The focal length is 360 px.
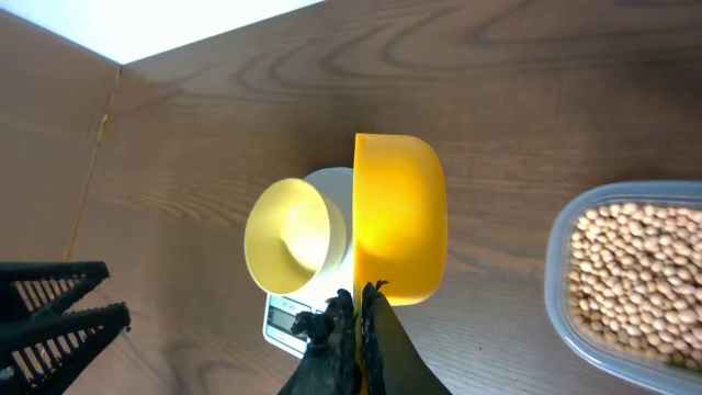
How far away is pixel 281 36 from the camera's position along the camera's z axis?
1.853 feet

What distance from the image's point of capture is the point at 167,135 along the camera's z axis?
0.705 metres

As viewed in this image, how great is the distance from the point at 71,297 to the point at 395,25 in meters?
0.436

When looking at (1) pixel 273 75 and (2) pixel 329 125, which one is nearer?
(2) pixel 329 125

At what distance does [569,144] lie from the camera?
30.8 cm

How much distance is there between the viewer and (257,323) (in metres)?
0.469

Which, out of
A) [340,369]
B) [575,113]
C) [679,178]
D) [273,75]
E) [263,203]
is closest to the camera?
[340,369]

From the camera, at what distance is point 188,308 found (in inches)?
21.86

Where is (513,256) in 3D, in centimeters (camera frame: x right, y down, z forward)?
(14.7, 5.4, 31.4)

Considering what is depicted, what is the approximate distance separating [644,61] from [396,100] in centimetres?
22.6

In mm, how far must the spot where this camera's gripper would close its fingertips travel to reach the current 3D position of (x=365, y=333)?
21

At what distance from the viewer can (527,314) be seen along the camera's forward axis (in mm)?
300

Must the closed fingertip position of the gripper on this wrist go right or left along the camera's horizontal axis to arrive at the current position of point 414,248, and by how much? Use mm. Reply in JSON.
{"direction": "right", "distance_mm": 20}

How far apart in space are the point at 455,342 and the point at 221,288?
346 millimetres

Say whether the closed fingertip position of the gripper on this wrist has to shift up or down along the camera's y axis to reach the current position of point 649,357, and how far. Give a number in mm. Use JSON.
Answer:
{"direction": "down", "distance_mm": 62}

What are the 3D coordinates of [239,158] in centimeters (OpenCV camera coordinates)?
(-16.9, -5.8, 55.8)

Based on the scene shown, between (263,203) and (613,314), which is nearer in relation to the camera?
(613,314)

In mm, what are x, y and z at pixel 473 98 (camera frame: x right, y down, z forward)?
(129, -100, 365)

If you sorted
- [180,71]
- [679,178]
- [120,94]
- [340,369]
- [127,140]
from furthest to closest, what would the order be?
1. [120,94]
2. [127,140]
3. [180,71]
4. [679,178]
5. [340,369]

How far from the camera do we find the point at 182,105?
2.280 ft

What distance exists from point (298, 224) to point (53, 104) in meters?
0.775

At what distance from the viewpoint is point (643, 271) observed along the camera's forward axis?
0.729 feet

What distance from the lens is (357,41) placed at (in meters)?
0.471

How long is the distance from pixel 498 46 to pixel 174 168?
1.874 feet

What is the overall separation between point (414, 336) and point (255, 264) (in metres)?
0.181

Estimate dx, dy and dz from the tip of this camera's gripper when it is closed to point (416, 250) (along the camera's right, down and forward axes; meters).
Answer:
(0.021, -0.018, 0.012)

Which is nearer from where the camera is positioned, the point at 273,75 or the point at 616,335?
the point at 616,335
